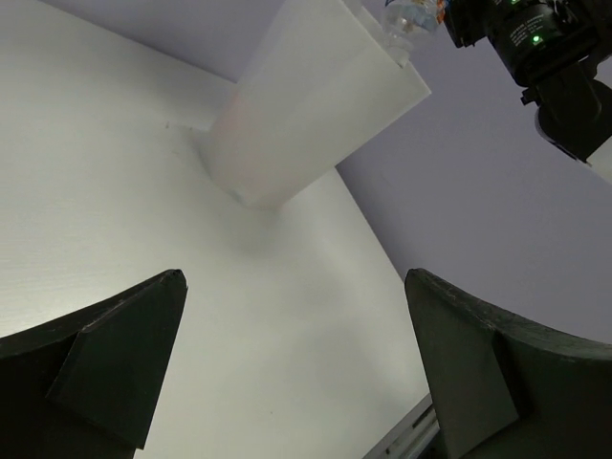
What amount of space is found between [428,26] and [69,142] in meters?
0.42

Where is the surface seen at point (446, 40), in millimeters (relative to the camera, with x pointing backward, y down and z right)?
(-795, -417, 295)

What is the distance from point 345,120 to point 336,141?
0.03 meters

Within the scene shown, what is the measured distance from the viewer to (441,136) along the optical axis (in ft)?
2.63

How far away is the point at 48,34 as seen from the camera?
47.2cm

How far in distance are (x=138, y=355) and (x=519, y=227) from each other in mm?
754

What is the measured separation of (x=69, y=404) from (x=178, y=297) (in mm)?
66

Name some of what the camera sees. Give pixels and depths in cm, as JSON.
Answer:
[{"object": "bin", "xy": [306, 105], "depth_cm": 43.6}, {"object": "held bottle", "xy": [412, 15], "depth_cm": 40.7}]

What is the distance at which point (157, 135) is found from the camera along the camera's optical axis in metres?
0.51

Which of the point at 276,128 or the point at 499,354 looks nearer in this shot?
the point at 499,354

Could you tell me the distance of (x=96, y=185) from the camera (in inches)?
15.56

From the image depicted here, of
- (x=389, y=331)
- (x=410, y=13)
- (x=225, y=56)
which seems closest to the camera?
(x=410, y=13)

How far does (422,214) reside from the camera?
2.715 ft

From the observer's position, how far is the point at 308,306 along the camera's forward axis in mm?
527

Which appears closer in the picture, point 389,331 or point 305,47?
point 305,47

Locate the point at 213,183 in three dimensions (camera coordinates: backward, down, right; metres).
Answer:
(-0.537, -0.074, -0.136)

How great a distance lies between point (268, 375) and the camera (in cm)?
41.1

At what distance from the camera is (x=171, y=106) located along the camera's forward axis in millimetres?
571
